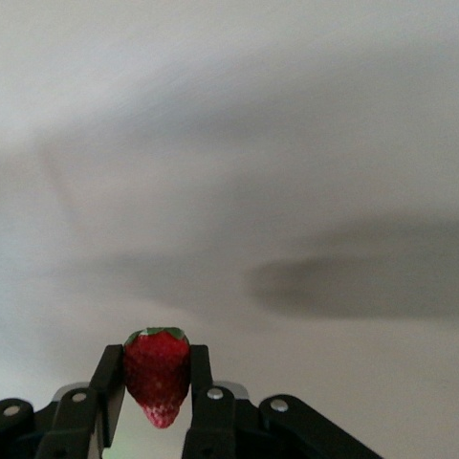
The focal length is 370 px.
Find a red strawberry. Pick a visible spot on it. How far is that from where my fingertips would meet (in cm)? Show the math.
Where the fingertips would meet: at (156, 365), depth ≈ 16.4 cm
Red strawberry: at (156, 353), depth ≈ 14.2 cm
Ahead = object depth − fingertip depth = 14.2 − 16.4 = -2.2 cm
Right of the fingertips ≈ 0.1 cm
Down from the fingertips ≈ -1.3 cm
Distance = √(ahead² + right² + down²) = √((-2.2)² + 0.1² + (-1.3)²) = 2.6 cm
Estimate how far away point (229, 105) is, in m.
0.162
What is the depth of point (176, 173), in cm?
18.9
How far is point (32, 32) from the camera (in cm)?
19.0
